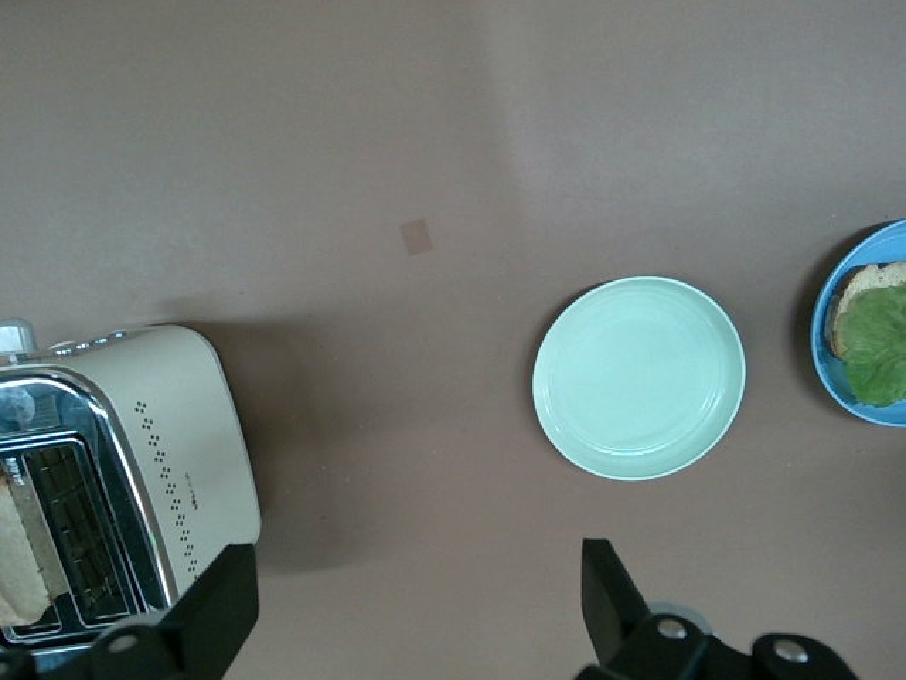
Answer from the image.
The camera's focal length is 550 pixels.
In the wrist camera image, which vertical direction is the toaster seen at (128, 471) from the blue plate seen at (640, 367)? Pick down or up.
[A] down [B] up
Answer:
A
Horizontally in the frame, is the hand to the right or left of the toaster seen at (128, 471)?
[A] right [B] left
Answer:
A
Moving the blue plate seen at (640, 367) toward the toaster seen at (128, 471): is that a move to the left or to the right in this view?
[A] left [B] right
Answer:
A
